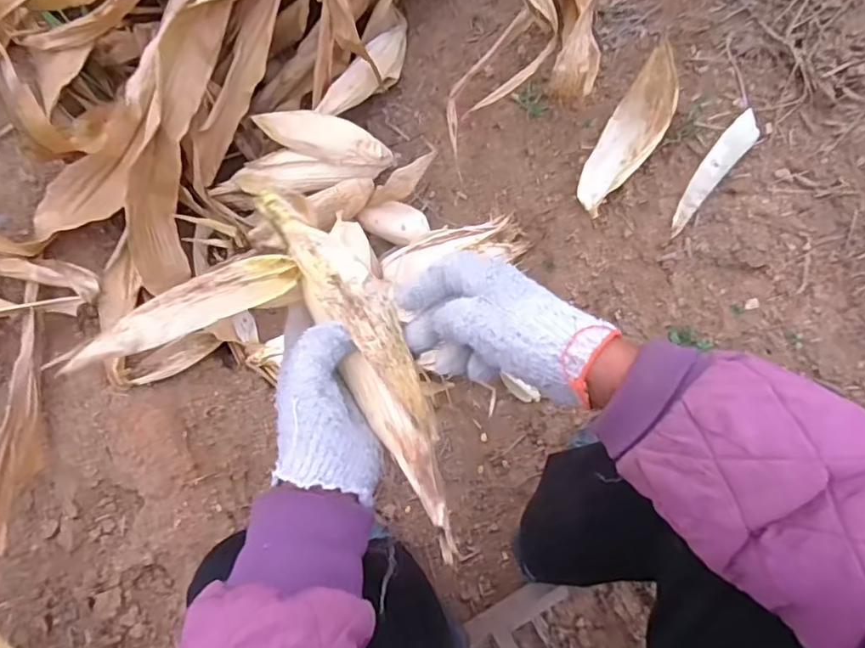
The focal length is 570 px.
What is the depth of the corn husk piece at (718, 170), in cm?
67.9
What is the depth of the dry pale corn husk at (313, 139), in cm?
85.2
